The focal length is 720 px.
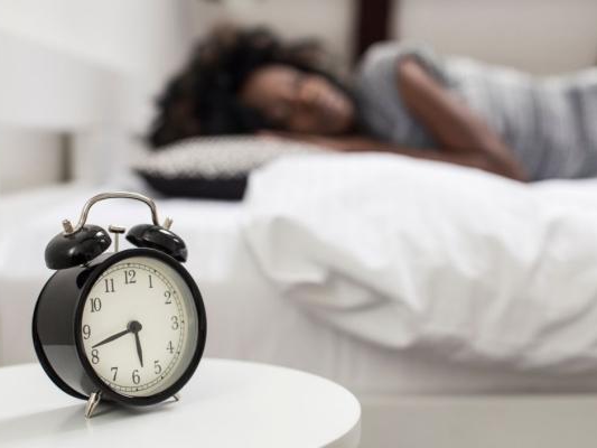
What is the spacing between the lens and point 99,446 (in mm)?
514

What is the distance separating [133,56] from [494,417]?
1.51 meters

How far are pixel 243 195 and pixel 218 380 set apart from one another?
601 mm

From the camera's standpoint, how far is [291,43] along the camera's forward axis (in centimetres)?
230

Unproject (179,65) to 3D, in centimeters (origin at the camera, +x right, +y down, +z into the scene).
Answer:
(-40, -54, 245)

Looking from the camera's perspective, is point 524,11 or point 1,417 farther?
point 524,11

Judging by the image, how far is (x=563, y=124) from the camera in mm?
1766

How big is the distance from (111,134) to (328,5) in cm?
105

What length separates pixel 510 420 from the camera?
89cm

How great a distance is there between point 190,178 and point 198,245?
30cm

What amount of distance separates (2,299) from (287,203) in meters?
0.38

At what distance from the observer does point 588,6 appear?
2.41m

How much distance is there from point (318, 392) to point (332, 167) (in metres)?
0.45

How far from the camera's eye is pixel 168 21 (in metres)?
2.33

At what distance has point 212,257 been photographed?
3.08 ft

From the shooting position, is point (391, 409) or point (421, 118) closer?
point (391, 409)

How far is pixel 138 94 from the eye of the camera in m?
1.98

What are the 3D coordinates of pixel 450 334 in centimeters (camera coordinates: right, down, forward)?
(17, 13, 83)

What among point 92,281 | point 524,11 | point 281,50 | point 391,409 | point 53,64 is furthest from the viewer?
point 524,11

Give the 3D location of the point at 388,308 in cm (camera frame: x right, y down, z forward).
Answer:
(11, 10, 85)

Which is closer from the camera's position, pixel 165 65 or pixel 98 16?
pixel 98 16

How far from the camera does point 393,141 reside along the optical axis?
1698mm

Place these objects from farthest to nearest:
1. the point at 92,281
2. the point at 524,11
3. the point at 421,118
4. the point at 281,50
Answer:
the point at 524,11, the point at 281,50, the point at 421,118, the point at 92,281
